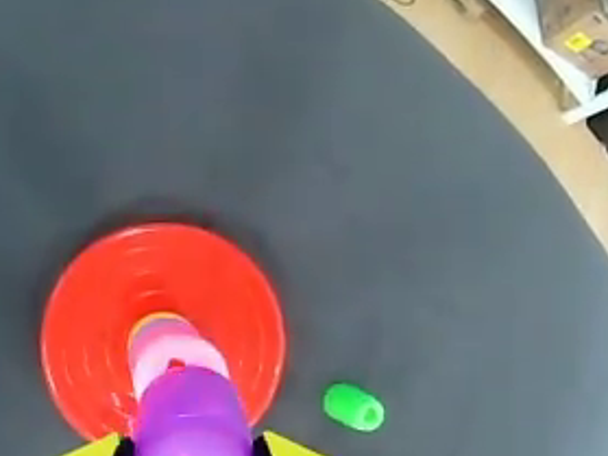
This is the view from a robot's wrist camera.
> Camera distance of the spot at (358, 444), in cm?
34.5 cm or so.
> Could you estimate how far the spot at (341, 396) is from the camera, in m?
Around 0.326 m.
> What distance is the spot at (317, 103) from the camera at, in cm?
I'd estimate 37.7 cm.
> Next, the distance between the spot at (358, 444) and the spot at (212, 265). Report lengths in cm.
Roughly 18.9 cm.
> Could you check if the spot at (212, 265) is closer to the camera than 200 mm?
No
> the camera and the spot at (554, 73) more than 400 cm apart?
No
